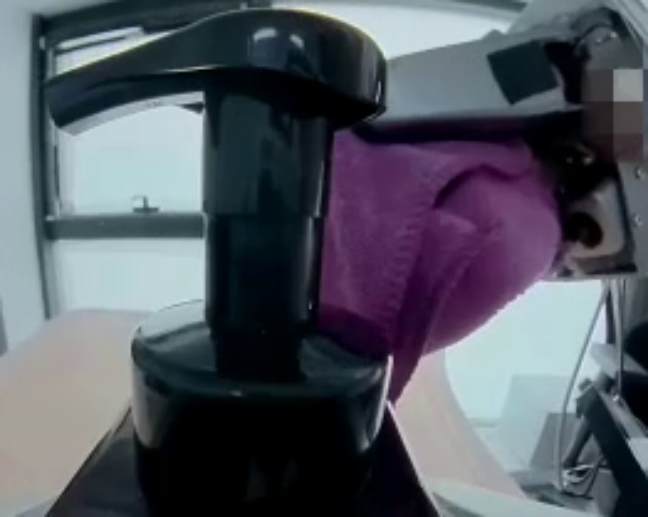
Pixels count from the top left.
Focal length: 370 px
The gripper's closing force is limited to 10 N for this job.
Tell me: point [223, 162] or point [149, 268], which is nearer the camera?
Answer:
Point [223, 162].
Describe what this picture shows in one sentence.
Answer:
A glossy black pump dispenser stands close to the camera, with a purple cloth held by a robotic gripper behind it and a window in the background.
depth of point [530, 312]
Answer:
Roughly 145.2 centimeters.
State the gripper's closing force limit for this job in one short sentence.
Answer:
The closing force limit is 10 N.
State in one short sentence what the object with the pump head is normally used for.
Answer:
It is normally used for dispensing liquid such as soap or lotion.
Find out if point [283, 293] is farther than 4 centimeters from the camera
Yes or no?
Answer:
Yes.
Please report the distance between the lens and the cloth located at [429, 248].
Answer:
Roughly 10.3 centimeters.
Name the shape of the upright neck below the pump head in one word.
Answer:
Cylindrical
